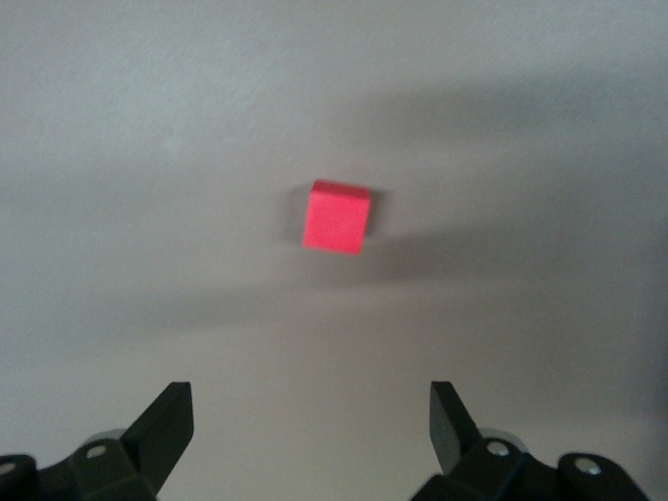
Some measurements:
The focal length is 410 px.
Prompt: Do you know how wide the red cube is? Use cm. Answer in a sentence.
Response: The width across the red cube works out to 3.6 cm.

